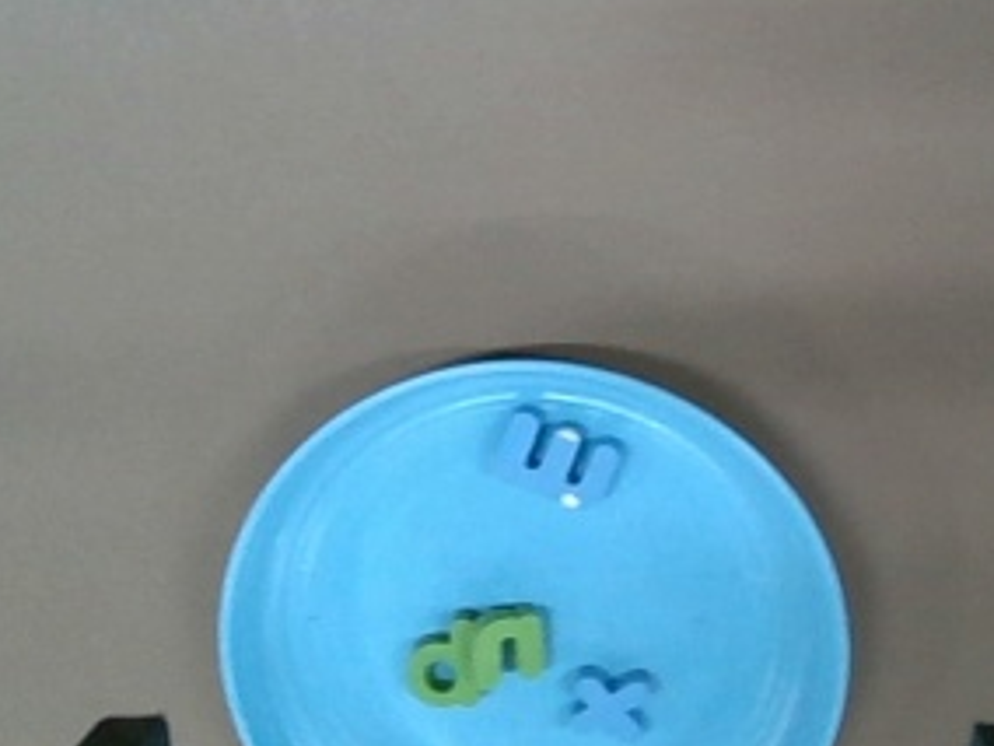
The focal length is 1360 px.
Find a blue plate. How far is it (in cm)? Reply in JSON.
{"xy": [540, 614], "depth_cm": 44.6}
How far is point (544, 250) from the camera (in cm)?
42.4
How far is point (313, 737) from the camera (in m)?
0.454
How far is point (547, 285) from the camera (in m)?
0.426
